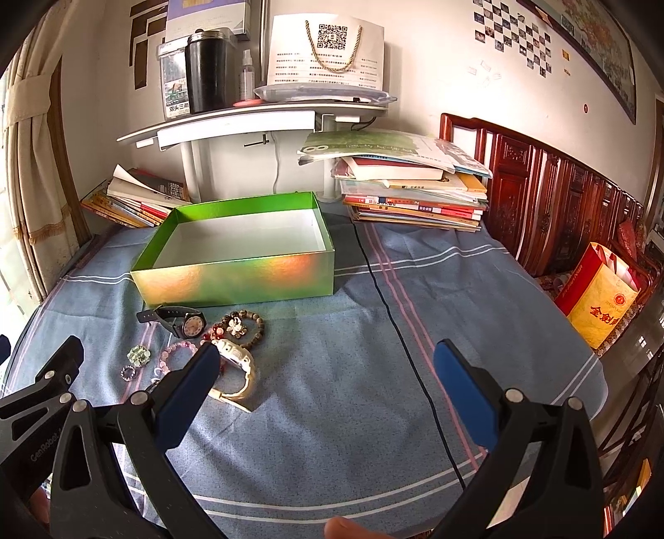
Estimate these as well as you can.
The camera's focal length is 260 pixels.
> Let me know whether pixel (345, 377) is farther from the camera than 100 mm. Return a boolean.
True
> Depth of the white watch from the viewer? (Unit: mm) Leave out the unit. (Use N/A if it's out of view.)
224
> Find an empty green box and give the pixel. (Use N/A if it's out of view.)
(233, 277)
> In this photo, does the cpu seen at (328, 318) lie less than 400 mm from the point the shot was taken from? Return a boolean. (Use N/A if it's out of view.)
N/A
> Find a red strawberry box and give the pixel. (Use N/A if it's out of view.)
N/A
